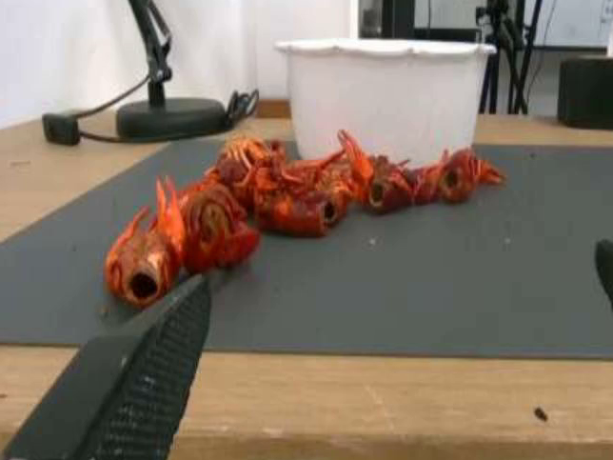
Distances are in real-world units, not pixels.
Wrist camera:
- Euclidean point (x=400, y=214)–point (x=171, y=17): 0.576 m
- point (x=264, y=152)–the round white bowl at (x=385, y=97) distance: 0.112 m
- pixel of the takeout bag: not found
